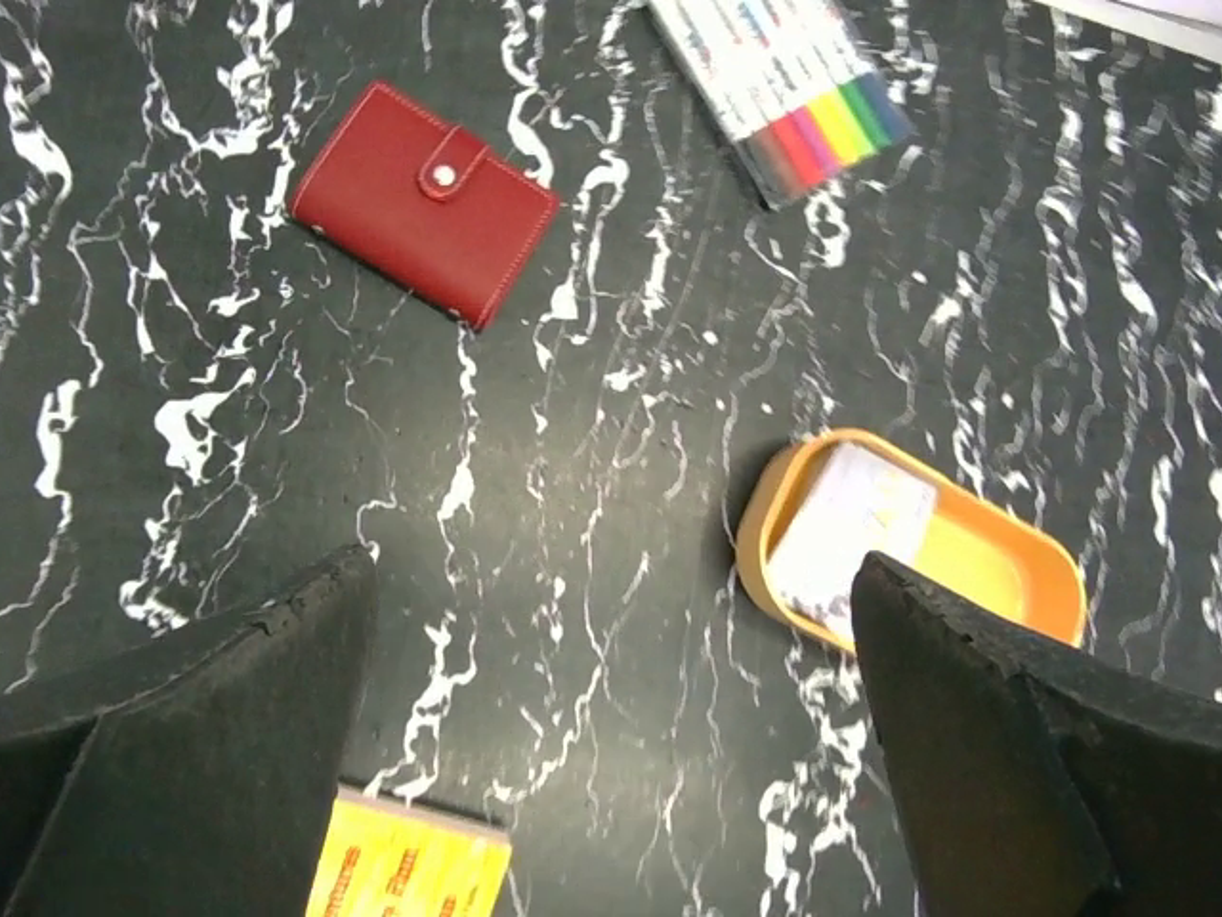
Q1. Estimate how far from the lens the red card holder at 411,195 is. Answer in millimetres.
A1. 386 millimetres from the camera.

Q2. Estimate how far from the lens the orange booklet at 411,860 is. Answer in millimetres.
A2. 366 millimetres from the camera.

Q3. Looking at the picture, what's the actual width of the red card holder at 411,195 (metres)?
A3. I'd estimate 0.104 metres.

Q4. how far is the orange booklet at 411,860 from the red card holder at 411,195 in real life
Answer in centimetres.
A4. I'd say 30.3 centimetres.

